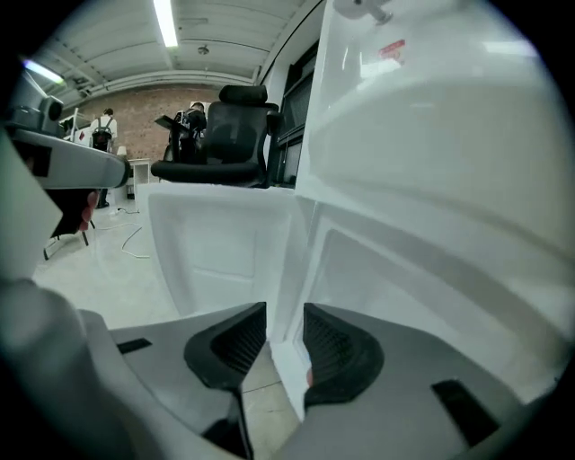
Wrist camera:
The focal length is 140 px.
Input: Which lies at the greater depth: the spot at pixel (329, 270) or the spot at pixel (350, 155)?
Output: The spot at pixel (329, 270).
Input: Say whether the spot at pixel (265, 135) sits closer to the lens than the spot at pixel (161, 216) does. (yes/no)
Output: No.
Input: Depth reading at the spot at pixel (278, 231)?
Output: 0.210 m.
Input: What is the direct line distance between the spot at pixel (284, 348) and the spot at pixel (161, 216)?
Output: 0.388 m.
